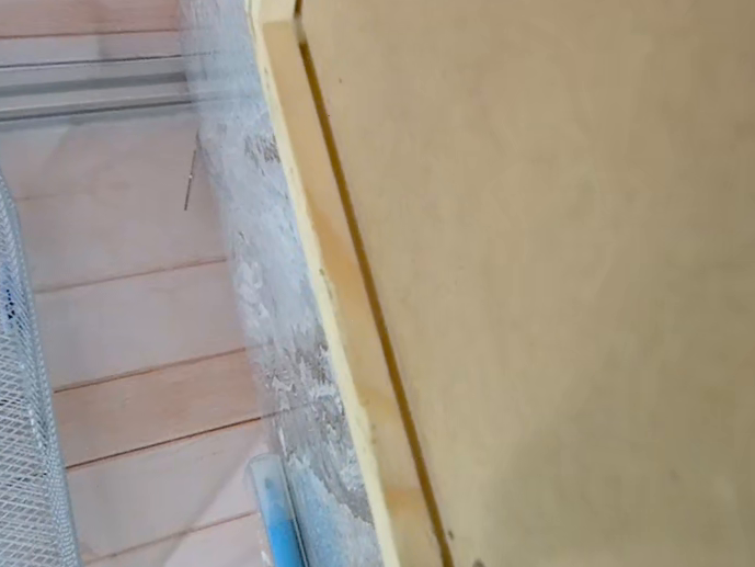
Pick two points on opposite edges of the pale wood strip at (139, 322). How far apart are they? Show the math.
Real span ≈ 6.9 cm
Edge pixels: (130, 277), (148, 368)
Span in pixels = sqrt((148 - 130)^2 + (368 - 277)^2) = 93 px
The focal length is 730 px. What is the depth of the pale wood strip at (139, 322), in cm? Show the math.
Depth = focal length * real span / span in pixels = 730 * 6.9 / 93 = 54.2 cm
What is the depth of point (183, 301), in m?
0.588
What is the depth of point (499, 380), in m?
0.093
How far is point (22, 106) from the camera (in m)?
0.553
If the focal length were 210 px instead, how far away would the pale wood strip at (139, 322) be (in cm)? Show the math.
Depth = focal length * real span / span in pixels = 210 * 6.9 / 93 = 15.6 cm
